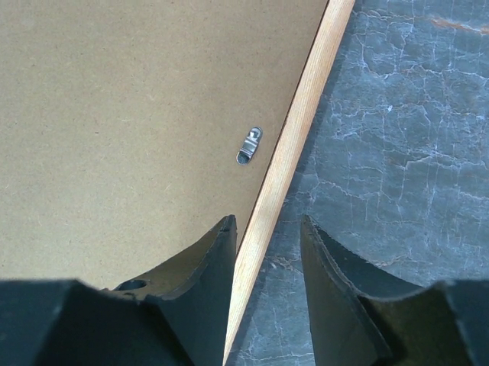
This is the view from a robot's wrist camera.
Measured left/right from the fingertips, the small metal clip located at (248, 149) sits 1.2 centimeters to the left.
The approach-axis offset between the TCP and the small metal clip located at (248, 149) is 6.0 centimeters.
